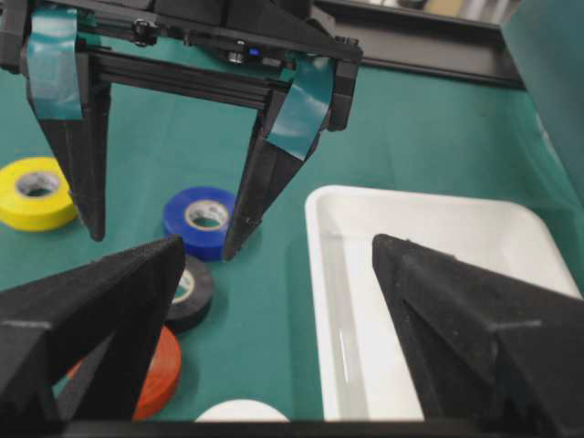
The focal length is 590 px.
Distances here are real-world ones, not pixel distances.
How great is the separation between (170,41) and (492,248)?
461mm

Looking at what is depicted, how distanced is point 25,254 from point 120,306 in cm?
39.0

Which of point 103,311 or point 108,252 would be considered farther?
point 108,252

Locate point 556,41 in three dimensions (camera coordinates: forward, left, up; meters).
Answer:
(0.696, -0.313, 0.219)

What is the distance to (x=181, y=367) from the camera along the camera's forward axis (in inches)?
16.31

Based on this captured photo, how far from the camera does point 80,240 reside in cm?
48.1

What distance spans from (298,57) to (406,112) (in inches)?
19.61

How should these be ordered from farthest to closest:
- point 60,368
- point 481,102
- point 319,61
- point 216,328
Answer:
point 481,102
point 216,328
point 319,61
point 60,368

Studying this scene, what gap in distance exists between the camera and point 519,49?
0.791 metres

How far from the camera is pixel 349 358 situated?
0.443 m

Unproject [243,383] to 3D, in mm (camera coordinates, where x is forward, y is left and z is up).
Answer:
(414, 33, -109)

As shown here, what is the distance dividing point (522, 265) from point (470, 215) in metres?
0.065

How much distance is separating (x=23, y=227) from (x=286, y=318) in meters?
0.224

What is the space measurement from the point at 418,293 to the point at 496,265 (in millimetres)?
456

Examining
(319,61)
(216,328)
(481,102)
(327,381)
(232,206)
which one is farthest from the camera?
(481,102)

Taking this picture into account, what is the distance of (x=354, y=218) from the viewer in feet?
1.738

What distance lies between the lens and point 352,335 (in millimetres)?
460

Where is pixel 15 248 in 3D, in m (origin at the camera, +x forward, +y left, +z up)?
(0.463, 0.215, -0.017)

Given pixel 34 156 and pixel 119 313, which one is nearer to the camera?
pixel 119 313

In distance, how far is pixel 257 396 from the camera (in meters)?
0.409

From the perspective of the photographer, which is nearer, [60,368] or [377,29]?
[60,368]

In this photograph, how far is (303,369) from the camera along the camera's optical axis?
1.416ft

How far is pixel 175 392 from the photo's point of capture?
401mm
